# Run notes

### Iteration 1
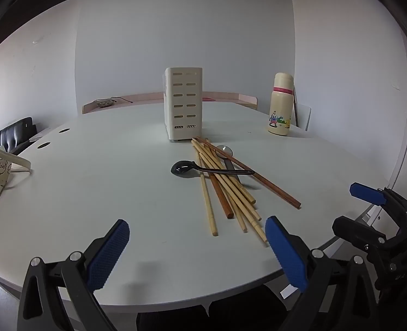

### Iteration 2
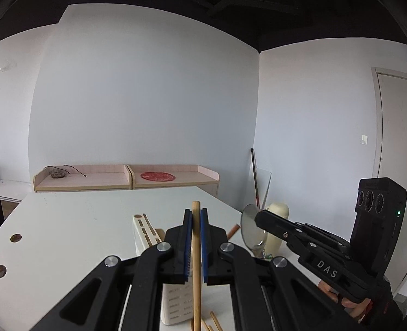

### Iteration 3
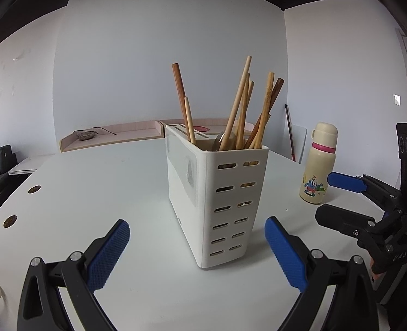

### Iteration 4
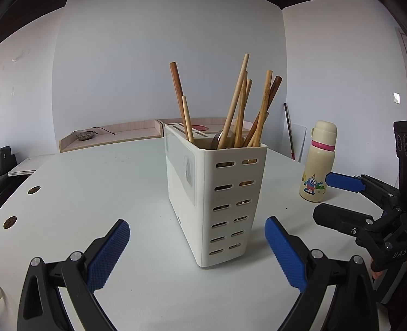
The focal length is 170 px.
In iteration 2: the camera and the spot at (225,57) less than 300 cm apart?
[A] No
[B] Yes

[B] Yes

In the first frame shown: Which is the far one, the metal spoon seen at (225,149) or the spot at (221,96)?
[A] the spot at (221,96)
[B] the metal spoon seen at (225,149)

[A] the spot at (221,96)

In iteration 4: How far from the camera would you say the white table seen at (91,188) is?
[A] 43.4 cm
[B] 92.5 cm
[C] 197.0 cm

[A] 43.4 cm

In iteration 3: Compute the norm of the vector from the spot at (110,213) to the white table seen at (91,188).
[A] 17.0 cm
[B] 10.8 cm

[A] 17.0 cm

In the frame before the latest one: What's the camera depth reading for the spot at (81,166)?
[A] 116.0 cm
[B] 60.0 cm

[B] 60.0 cm

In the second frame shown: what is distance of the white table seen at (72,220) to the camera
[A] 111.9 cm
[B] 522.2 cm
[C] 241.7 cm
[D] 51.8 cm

[D] 51.8 cm

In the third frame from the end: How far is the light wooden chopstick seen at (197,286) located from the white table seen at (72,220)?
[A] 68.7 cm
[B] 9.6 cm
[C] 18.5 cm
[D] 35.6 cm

[A] 68.7 cm

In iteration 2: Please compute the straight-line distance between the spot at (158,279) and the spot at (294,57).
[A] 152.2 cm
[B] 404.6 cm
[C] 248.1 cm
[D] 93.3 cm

[C] 248.1 cm

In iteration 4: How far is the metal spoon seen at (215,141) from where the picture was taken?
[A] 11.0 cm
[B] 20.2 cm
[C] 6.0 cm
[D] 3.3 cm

[B] 20.2 cm

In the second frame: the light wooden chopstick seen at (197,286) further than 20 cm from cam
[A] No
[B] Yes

[A] No

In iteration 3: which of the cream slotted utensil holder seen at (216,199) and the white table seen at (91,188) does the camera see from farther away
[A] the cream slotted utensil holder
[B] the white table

[B] the white table

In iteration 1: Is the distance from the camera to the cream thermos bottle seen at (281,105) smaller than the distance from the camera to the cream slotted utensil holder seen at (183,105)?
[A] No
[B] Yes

[A] No

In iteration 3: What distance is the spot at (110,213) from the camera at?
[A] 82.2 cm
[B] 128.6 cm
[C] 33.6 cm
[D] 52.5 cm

[C] 33.6 cm

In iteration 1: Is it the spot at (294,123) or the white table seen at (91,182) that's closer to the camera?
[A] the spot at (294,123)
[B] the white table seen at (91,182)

[B] the white table seen at (91,182)

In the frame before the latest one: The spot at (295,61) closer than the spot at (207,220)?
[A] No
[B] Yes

[A] No

